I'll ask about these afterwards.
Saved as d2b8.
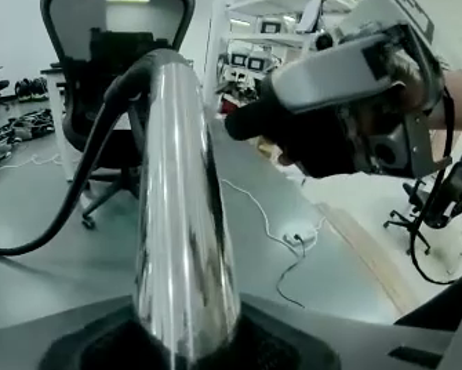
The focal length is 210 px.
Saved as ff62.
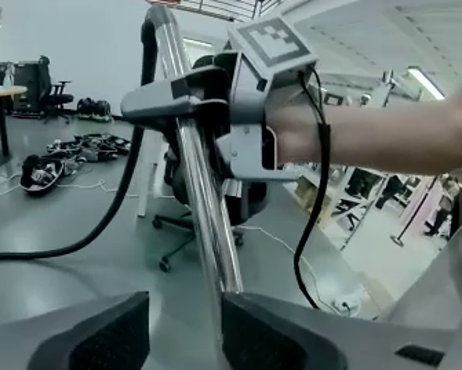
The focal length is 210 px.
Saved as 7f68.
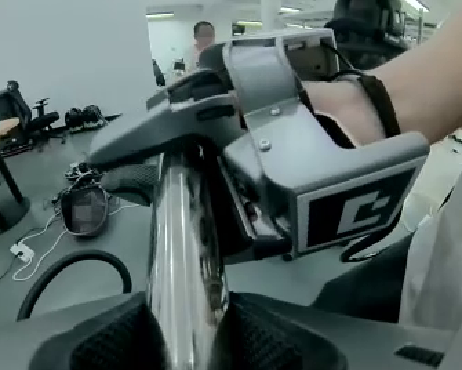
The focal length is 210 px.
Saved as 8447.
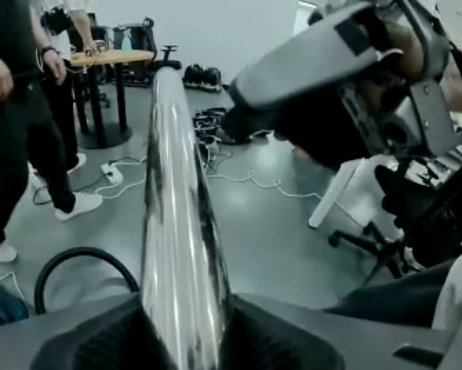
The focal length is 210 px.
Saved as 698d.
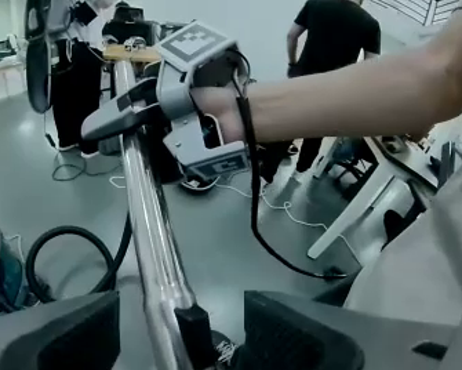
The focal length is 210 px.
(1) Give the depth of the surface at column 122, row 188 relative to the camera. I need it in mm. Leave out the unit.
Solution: 1264
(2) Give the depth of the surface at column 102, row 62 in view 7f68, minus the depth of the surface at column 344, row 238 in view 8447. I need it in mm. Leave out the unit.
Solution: 1606
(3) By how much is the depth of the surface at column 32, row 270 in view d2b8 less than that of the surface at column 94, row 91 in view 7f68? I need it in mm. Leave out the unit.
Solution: 2335
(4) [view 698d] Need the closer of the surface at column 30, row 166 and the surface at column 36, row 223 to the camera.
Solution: surface at column 36, row 223
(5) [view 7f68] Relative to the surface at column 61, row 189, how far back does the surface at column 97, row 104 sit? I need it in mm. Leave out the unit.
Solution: 1533
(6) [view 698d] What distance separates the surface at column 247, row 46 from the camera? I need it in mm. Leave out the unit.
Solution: 3309
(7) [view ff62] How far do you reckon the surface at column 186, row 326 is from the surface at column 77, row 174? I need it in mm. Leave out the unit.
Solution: 1685
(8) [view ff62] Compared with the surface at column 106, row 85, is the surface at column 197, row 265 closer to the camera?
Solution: yes
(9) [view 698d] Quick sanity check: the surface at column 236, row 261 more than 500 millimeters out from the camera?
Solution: yes
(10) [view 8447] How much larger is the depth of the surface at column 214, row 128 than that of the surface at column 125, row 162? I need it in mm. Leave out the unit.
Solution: 466
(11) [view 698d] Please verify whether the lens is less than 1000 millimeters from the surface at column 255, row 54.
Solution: no
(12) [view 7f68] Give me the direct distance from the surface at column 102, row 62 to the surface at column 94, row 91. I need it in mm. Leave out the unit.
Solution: 531
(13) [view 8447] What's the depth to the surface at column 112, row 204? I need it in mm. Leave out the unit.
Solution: 1134
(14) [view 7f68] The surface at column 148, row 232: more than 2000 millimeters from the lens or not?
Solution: no
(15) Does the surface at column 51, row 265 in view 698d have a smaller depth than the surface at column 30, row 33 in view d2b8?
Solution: yes
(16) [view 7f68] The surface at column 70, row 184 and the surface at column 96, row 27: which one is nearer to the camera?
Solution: surface at column 70, row 184
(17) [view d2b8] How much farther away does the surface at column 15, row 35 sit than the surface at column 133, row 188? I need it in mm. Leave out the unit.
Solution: 802
